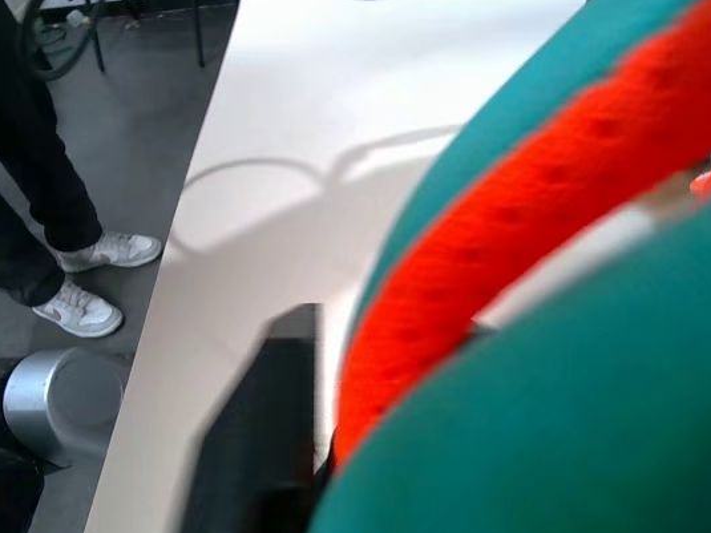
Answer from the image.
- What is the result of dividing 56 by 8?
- The result of dividing 56 by 8 is 7.
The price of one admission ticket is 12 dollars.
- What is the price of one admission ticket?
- The price of one admission ticket is 12 dollars.
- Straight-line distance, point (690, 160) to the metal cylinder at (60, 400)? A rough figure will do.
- 34 cm
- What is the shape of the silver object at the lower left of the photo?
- Cylindrical
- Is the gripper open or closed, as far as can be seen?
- It cannot be determined clearly
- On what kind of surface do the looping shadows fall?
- A white tabletop
